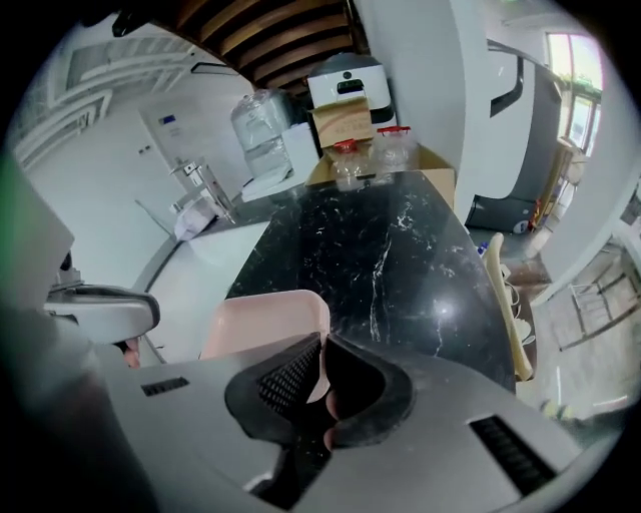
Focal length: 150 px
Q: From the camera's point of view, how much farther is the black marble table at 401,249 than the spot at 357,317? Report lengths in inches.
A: 1.2
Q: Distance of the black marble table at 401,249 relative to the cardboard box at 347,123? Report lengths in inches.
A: 34.7
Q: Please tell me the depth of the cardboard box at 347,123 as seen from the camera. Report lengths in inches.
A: 25.8
